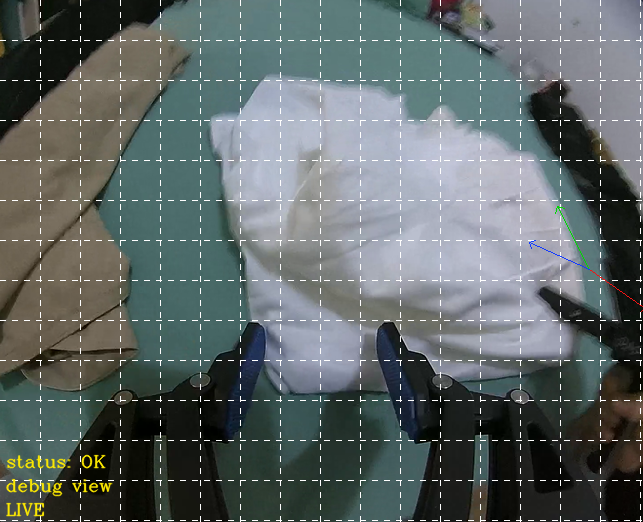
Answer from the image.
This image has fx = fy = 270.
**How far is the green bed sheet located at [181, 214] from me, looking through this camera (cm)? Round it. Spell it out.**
Fifteen centimetres

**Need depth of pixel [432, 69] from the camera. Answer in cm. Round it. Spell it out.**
Thirty-eight centimetres

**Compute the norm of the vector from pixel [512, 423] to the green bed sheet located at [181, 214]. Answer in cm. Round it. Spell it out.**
Eighteen centimetres

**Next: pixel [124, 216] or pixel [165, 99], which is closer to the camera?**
Pixel [124, 216]

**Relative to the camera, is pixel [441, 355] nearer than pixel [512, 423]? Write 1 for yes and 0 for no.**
0

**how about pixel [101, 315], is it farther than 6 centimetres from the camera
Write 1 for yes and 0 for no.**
1

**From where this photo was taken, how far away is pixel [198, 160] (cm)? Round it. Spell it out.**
Sixteen centimetres

